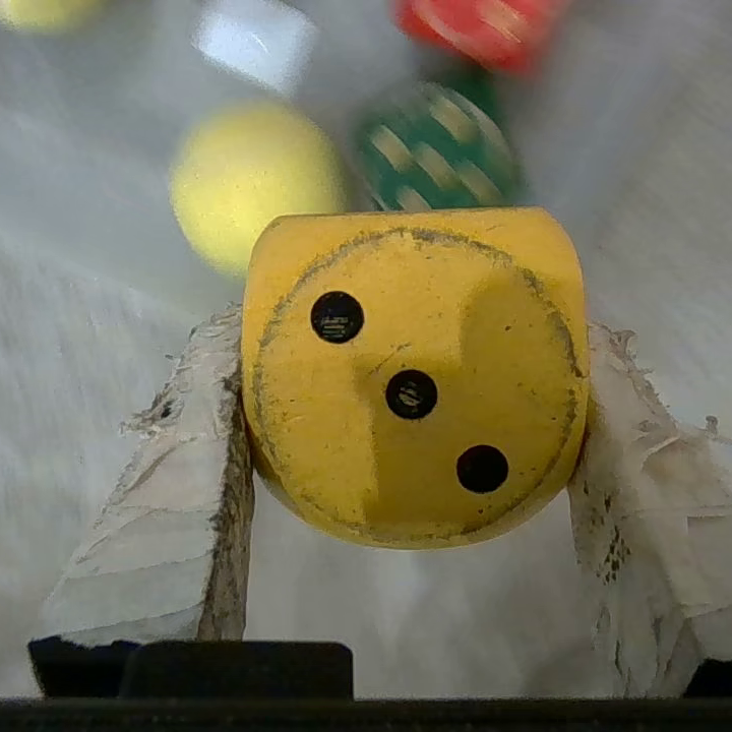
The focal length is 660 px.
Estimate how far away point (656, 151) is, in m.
0.24
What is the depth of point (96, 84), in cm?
27.3
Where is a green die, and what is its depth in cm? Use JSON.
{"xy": [434, 151], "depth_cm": 20.4}
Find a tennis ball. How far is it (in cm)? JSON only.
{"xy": [254, 183], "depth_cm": 21.7}
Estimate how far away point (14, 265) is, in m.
0.32
